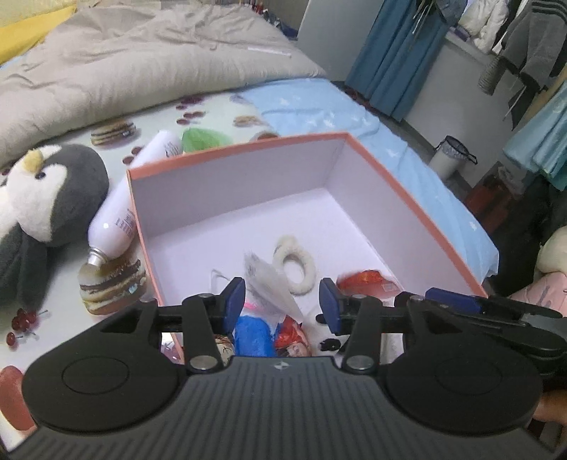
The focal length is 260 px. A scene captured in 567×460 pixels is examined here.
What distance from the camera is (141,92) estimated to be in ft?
1.396

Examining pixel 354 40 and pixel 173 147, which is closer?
pixel 173 147

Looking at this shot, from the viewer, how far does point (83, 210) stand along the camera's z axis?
0.803 feet

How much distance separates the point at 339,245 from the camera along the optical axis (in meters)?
0.385

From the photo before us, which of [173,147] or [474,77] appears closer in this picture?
[173,147]

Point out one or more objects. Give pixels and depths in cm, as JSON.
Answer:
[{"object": "box", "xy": [418, 209], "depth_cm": 30.3}]

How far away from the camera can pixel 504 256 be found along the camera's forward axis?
106.8 cm

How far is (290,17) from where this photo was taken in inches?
56.76

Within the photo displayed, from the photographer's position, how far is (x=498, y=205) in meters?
1.132

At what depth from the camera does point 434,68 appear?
161.5cm

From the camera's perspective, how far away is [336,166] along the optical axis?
0.407m

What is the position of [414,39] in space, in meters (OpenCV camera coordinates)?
(0.986, -1.380, 1.452)

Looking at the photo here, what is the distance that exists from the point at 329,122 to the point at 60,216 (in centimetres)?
57.8

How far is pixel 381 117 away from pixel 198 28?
1.783 metres

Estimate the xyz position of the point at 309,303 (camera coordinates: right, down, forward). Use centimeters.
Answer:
(3.3, 10.1, 31.8)

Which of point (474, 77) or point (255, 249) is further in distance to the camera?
point (474, 77)

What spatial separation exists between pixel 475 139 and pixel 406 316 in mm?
2183

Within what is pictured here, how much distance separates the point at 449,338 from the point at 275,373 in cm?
5.2
